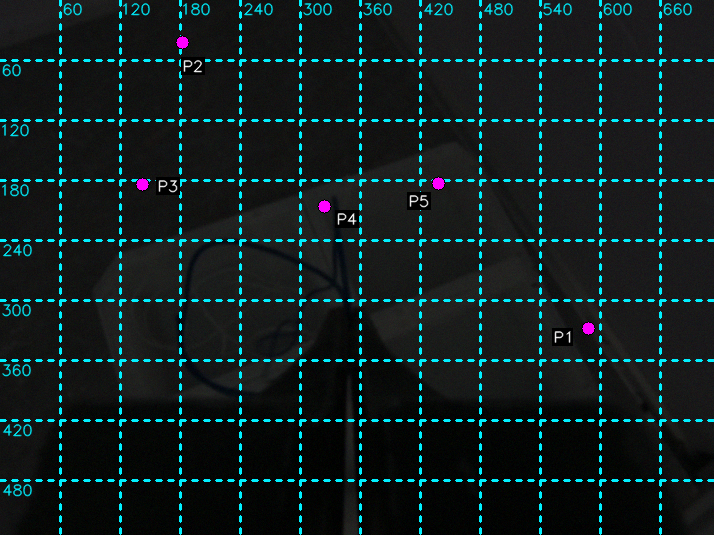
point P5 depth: 417 millimetres.
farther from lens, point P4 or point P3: Point P3.
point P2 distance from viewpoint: 465 millimetres.
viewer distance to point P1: 418 millimetres.
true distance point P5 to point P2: 315 millimetres.
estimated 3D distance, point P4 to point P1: 281 millimetres.
